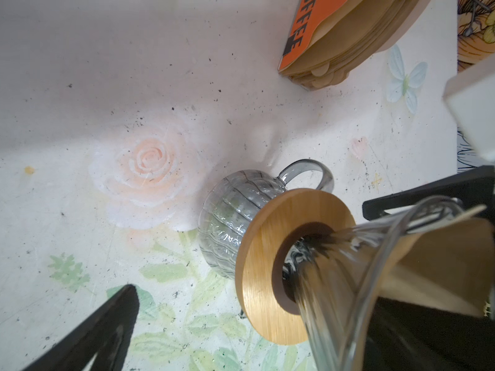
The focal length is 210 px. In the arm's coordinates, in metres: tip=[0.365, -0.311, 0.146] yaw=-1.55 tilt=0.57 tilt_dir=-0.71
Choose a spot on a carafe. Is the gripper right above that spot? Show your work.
Carafe: pixel (224, 225)
Going straight down, the gripper lands at: (187, 224)
Offset right in the image ≈ 0.022 m
Offset up in the image ≈ 0.009 m
Image right, in the arm's axes = (cos(yaw), sin(yaw)) = (cos(-1.55), sin(-1.55)) = (0.021, -1.000)
Image up, in the arm's axes = (-sin(yaw), cos(yaw)) = (1.000, 0.021)
Move = offset right * image right + offset up * image up = 0.022 * (0.021, -1.000) + 0.009 * (1.000, 0.021) = (0.009, -0.022) m
Goal = tip + move = (0.365, -0.311) + (0.009, -0.022) = (0.374, -0.333) m
Distance to move = sqrt(0.009^2 + (-0.022)^2) = 0.024 m
Lined up (within 0.02 m)? 0.024 >= 0.02, so no
